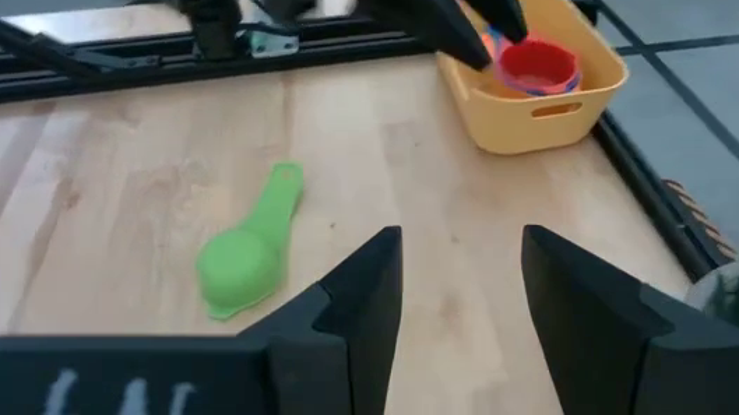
If the robot's rightward approach in the camera view was meant to end in line with the red cup, which error did it make, overshot or stopped short?
A: overshot
B: stopped short
B: stopped short
If this photo were placed immediately to the left of another photo, would the red cup be closer to the join than to this photo's outer edge?
A: no
B: yes
B: yes
